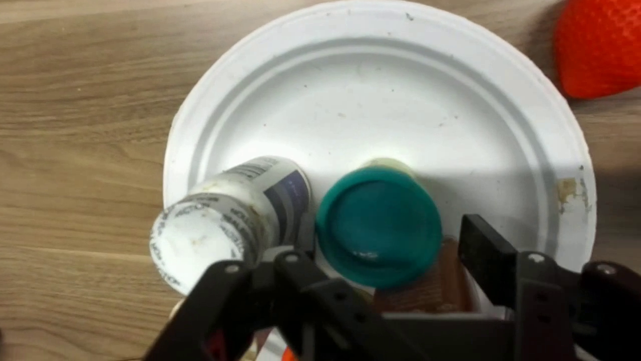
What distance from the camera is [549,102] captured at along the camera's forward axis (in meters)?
0.152

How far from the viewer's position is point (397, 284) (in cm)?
15.0

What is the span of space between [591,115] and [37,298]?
383 mm

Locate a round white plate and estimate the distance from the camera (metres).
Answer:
(375,100), 0.186 metres

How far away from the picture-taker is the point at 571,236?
165mm

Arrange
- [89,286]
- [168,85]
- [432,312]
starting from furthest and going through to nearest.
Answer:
[89,286]
[168,85]
[432,312]

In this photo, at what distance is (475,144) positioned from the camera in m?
0.180

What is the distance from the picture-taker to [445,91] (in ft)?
0.571

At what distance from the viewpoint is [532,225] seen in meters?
0.177

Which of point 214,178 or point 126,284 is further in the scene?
point 126,284

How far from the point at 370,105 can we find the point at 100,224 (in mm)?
200

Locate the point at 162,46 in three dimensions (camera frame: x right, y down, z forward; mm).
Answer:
(-91, -78, 209)

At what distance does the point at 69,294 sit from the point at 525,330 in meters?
0.309

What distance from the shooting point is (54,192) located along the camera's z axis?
255 millimetres

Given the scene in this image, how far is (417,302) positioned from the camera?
0.470 feet

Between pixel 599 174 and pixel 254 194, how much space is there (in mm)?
161

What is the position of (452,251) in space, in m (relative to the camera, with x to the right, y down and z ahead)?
(0.063, 0.033, 0.177)

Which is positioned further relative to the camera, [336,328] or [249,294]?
[249,294]
